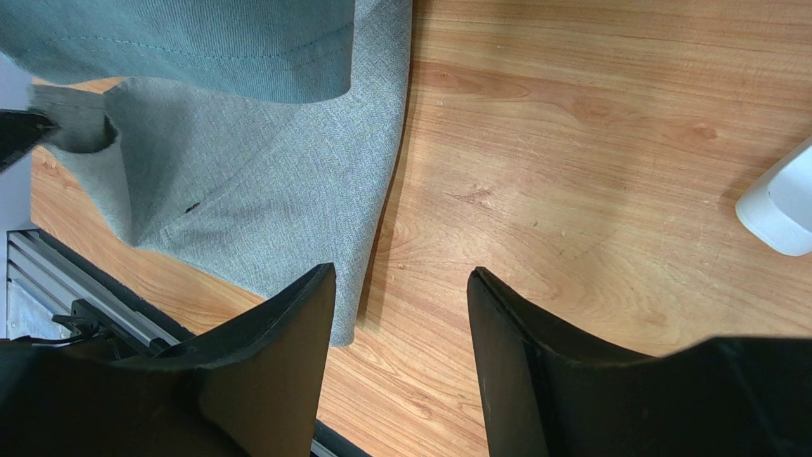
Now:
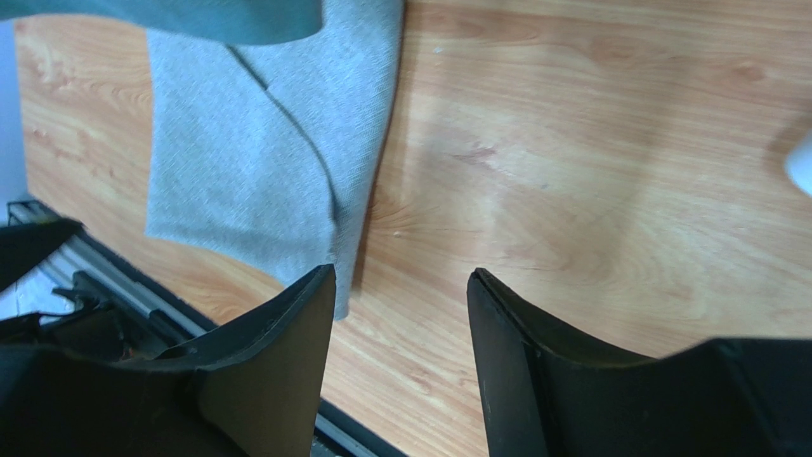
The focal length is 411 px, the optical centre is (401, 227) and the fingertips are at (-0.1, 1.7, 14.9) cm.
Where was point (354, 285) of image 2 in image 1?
[359, 313]
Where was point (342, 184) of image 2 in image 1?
[353, 220]
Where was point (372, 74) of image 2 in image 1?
[381, 123]
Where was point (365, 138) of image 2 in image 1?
[376, 179]
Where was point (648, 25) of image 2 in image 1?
[620, 89]
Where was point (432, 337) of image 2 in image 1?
[433, 363]
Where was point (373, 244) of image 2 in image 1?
[378, 274]
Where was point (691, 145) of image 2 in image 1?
[660, 190]
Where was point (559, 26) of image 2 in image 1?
[546, 87]
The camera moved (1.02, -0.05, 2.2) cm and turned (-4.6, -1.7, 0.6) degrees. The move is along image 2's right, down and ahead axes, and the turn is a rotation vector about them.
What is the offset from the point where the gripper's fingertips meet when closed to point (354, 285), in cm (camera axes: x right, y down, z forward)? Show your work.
In image 1: (359, 313)
Lens distortion: small
Corrected for the turn = (359, 313) rotated by (4.6, 1.7, -0.6) degrees = (372, 279)
Disparity in x = 372 - 354 = 18 px
Pixels from centre = 372 - 401 = -29 px
Depth = (focal length * move right - pixels from centre * move ahead) / disparity = (411 * 1.02 - (-29) * 2.2) / 18 = (419.22 - (-63.8)) / 18 = 483.02 / 18 = 26.8 cm
Right of the camera = (x - centre x) * depth / focal length = (354 - 401) * 26.8 / 411 = -3.1 cm
Down from the camera = (y - centre y) * depth / focal length = (285 - 227) * 26.8 / 411 = 3.8 cm
From the fingertips = (right, down, depth) - fingertips = (-3.1, 3.8, 26.8) - (-0.1, 1.7, 14.9) = (-3.0, 2.1, 11.9) cm
Is that point where the fingertips would close? no
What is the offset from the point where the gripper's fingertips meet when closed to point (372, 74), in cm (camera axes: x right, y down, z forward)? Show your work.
In image 1: (381, 123)
Lens distortion: small
Corrected for the turn = (381, 123) rotated by (4.6, 1.7, -0.6) degrees = (392, 87)
Disparity in x = 392 - 372 = 20 px
Pixels from centre = 392 - 401 = -9 px
Depth = (focal length * move right - pixels from centre * move ahead) / disparity = (411 * 1.02 - (-9) * 2.2) / 20 = (419.22 - (-19.8)) / 20 = 439.02 / 20 = 22.0 cm
Right of the camera = (x - centre x) * depth / focal length = (372 - 401) * 22.0 / 411 = -1.6 cm
Down from the camera = (y - centre y) * depth / focal length = (74 - 227) * 22.0 / 411 = -8.2 cm
From the fingertips = (right, down, depth) - fingertips = (-1.6, -8.2, 22.0) - (-0.1, 1.7, 14.9) = (-1.5, -9.9, 7.1) cm
Is that point where the fingertips would close? no
